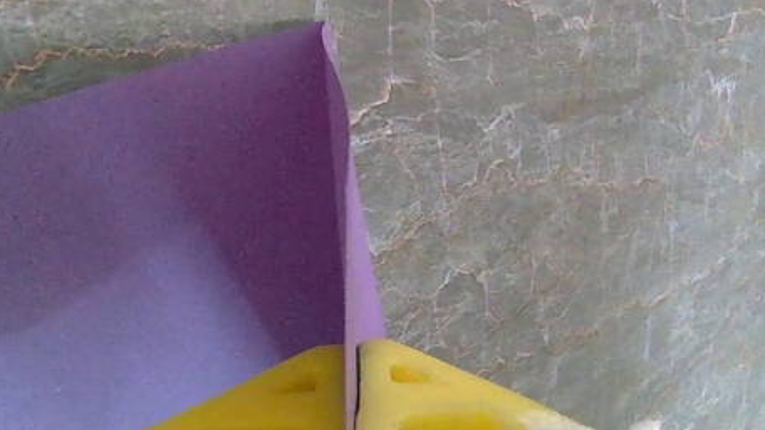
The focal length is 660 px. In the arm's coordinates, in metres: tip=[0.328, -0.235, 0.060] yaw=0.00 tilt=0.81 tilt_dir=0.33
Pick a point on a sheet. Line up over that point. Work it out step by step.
Sheet: pixel (86, 264)
Where the gripper would land: (207, 282)
Error right in the picture ~ -0.022 m
Error up in the picture ~ 0.010 m
Picture right, in the arm's axes = (cos(yaw), sin(yaw)) = (cos(0.00), sin(0.00)) = (1.000, 0.000)
Picture up, in the arm's axes = (-sin(yaw), cos(yaw)) = (0.000, 1.000)
Move = error right * picture right + error up * picture up = -0.022 * (1.000, 0.000) + 0.010 * (0.000, 1.000) = (-0.022, 0.010) m
Goal = tip + move = (0.328, -0.235) + (-0.022, 0.010) = (0.306, -0.225) m
Length of the move = sqrt((-0.022)**2 + 0.010**2) = 0.024 m
Lined up before moving (within 0.02 m)? 0.024 >= 0.02, so no
